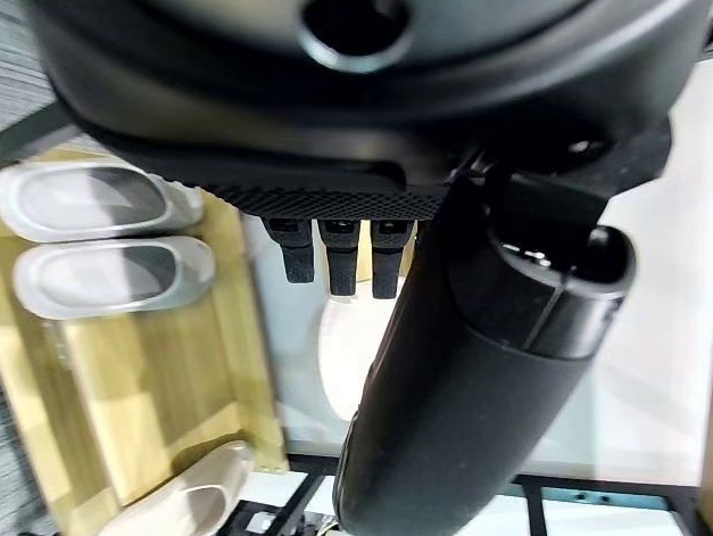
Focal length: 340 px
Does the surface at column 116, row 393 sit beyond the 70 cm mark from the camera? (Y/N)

N

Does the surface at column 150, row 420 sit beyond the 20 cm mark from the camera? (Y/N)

Y

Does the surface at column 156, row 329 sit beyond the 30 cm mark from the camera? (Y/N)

Y

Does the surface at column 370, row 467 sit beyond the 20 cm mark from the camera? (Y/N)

N

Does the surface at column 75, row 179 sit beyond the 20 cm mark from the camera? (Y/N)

Y

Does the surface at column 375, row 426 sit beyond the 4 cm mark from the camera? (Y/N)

Y

